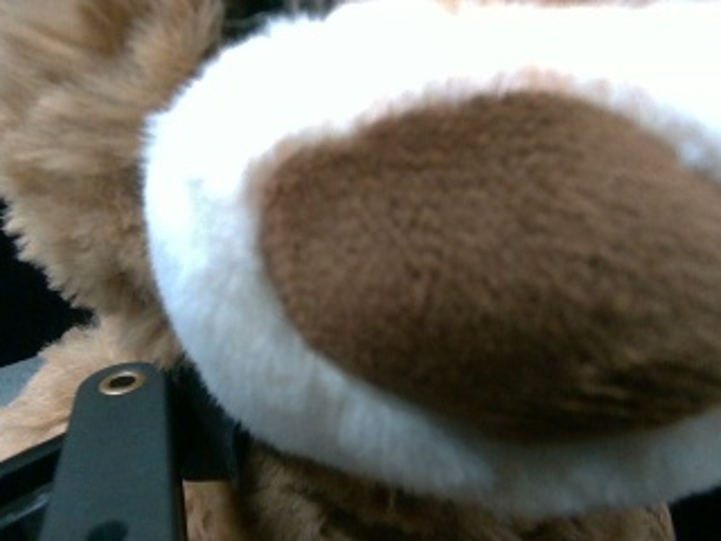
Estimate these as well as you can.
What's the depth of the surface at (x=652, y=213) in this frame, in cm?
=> 4.7 cm
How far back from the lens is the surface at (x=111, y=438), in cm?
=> 6.9 cm
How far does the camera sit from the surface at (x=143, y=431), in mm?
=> 70 mm
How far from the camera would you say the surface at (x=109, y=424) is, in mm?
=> 71 mm
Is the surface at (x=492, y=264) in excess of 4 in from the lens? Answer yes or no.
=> No
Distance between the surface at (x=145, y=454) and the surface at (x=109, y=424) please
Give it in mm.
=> 9 mm
